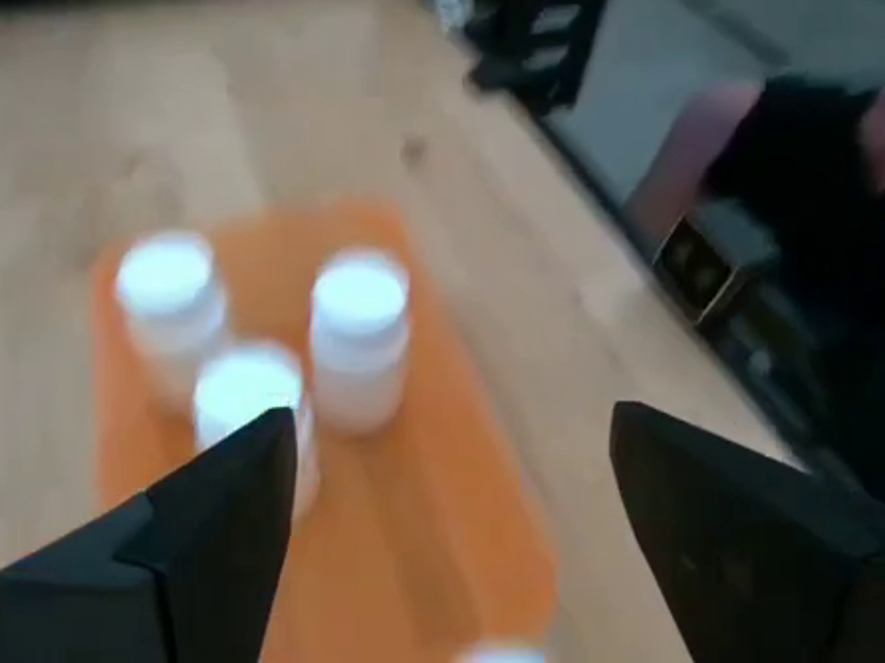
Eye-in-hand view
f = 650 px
**Question:** After going 27 cm forward, am I still short of the bottle at pixel [360, 332]?
[1] No [2] Yes
**Answer:** 1

**Question:** Looking at the image, does the bottle at pixel [360, 332] sit to the right of the end effector?
[1] No [2] Yes
**Answer:** 1

